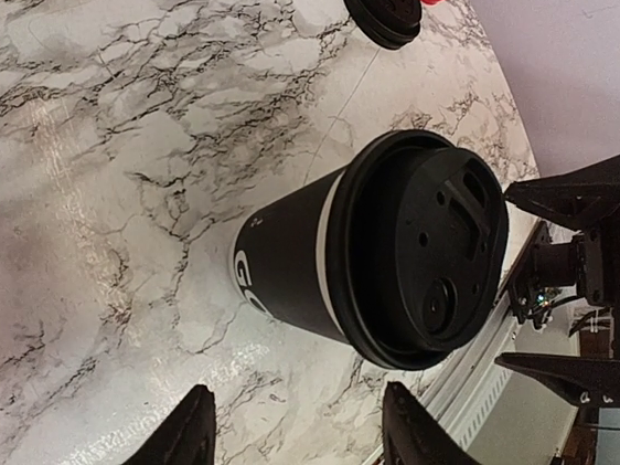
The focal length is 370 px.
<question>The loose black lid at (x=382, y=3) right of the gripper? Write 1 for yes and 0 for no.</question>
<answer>1</answer>
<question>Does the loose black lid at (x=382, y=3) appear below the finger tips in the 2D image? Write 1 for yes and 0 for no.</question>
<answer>0</answer>
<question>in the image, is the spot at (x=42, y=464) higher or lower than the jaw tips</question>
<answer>lower</answer>
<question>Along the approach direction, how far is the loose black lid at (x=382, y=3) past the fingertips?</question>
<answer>28.0 centimetres</answer>
